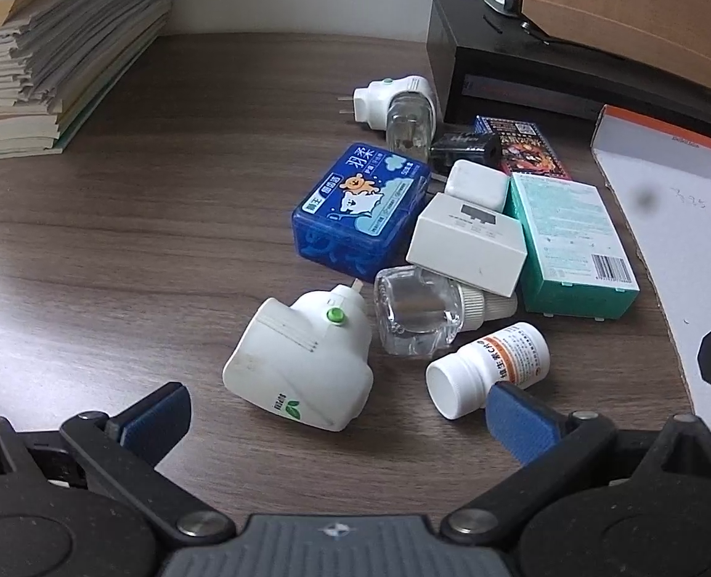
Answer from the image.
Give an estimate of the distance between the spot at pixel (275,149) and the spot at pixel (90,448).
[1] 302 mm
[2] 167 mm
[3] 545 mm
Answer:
1
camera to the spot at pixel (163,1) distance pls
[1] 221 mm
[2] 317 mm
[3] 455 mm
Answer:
3
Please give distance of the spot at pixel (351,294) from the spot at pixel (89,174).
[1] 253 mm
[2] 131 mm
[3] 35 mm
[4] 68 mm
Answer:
1
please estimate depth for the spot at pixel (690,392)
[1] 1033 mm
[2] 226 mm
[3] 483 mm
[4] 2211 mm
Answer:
2
